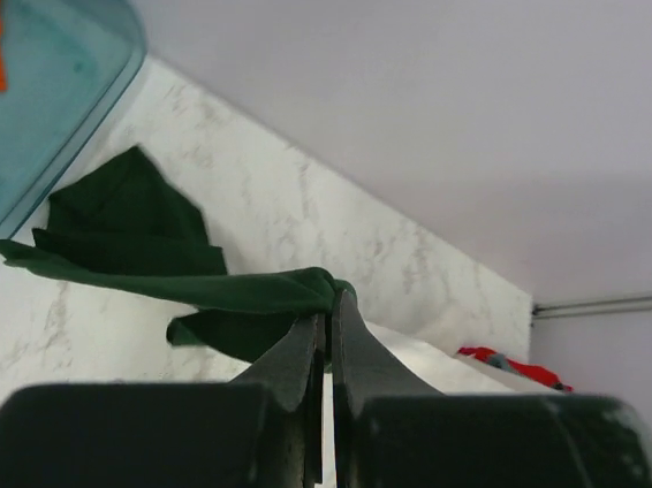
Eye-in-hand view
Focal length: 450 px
Input: Where along the depth axis is the spot at 609,320, counting from the camera?
Output: 0.904 meters
Input: i need the depth for the spot at 249,189
Output: 0.639 meters
Input: How far into the scene is the spot at 401,17, counting from the camera?
Output: 0.456 meters
